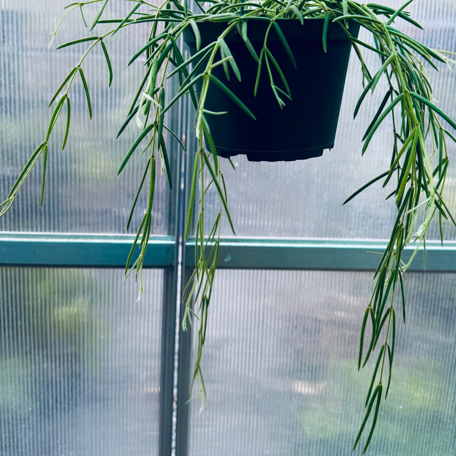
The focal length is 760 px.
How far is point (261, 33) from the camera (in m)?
0.66
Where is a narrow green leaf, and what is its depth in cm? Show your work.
Location: (192, 193)
Edges: (186, 237), (197, 150)
Apparent size = sqrt((197 - 186)^2 + (237 - 150)^2) = 88 px
Physical size: about 6.5 cm
Distance from the camera = focal length * physical size / apparent size = 760 * 6.5 / 88 = 56.1 cm
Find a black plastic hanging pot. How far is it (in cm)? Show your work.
Location: (303, 82)
Edges: (209, 150), (358, 24)
Apparent size = sqrt((358 - 209)^2 + (150 - 24)^2) = 195 px
Physical size: about 17.4 cm
Distance from the camera = focal length * physical size / apparent size = 760 * 17.4 / 195 = 67.8 cm
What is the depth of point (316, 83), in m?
0.68
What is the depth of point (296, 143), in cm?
68.7
